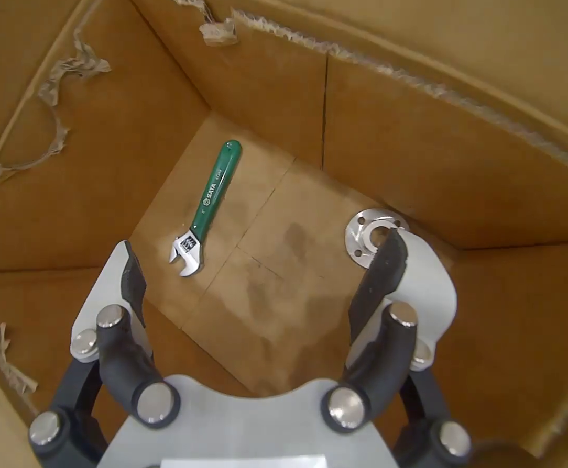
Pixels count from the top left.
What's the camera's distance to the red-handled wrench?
Red-handled wrench not found.
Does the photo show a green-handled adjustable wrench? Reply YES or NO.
YES.
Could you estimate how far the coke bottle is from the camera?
Not in this picture.
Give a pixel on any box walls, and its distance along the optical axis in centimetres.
(403, 138), 13.3 centimetres
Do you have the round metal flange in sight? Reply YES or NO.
YES.
